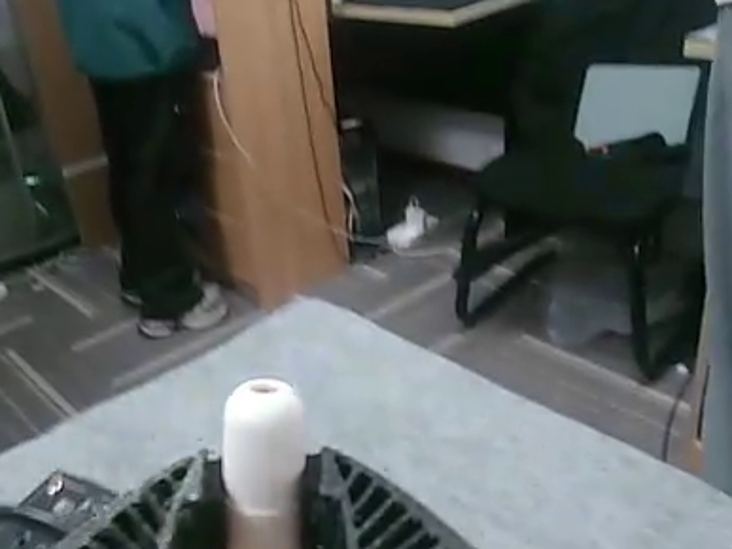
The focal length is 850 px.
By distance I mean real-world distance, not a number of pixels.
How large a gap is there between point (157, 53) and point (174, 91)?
0.127 m

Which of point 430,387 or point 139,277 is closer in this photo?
point 430,387

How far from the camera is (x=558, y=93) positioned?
1.763 metres

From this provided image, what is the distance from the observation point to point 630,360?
174.8 cm

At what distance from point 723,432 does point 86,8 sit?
150.3 centimetres

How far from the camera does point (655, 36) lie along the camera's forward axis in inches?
64.51

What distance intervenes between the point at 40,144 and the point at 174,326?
2.485 ft

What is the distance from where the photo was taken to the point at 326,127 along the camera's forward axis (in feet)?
6.853

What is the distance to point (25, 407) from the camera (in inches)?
72.47

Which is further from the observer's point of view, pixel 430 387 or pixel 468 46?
pixel 468 46

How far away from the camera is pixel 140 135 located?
6.417ft

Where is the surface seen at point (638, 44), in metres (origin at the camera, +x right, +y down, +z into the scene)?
(0.510, -0.429, 1.660)

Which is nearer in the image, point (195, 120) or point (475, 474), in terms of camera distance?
point (475, 474)

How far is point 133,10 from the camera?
70.84 inches

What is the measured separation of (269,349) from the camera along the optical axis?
2.171 ft

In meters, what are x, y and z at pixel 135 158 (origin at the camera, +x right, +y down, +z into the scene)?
(-0.532, -0.267, 1.976)

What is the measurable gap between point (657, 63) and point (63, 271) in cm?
159.5

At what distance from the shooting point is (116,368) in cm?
194.3

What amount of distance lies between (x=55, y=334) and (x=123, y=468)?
1.643 meters

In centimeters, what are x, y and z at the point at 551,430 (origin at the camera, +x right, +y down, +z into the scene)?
(12.2, 10.3, 56.1)

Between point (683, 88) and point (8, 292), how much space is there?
172.2cm
